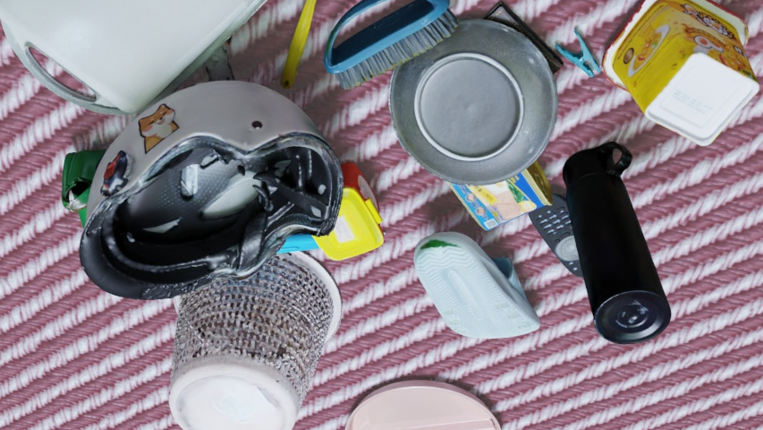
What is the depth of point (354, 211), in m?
0.901
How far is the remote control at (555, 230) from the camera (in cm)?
97.3
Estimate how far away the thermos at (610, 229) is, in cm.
82.9
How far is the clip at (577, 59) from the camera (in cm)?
84.5
